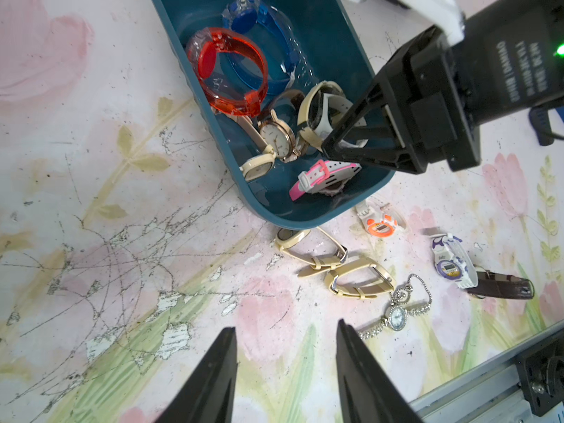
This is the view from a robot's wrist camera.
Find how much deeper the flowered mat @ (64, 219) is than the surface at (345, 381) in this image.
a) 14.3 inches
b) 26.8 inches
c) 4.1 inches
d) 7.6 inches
c
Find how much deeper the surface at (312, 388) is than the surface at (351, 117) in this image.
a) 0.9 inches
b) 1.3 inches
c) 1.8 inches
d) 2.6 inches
d
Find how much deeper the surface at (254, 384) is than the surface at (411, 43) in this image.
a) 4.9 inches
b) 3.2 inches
b
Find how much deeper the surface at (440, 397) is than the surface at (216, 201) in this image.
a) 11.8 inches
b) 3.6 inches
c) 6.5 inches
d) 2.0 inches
d
